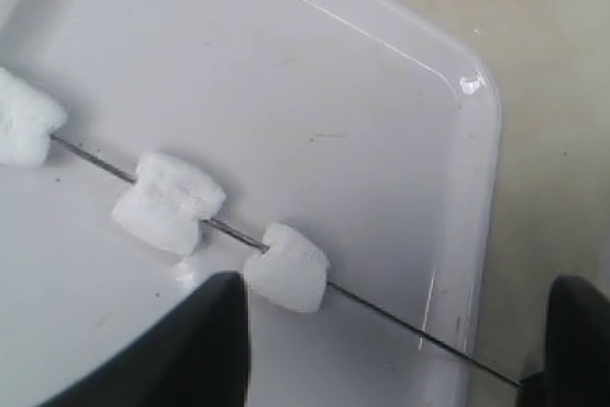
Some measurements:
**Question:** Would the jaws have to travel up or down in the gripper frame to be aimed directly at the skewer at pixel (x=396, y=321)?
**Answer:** The gripper should go down.

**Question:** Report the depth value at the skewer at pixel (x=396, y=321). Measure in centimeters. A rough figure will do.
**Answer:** Somewhere near 25 cm.

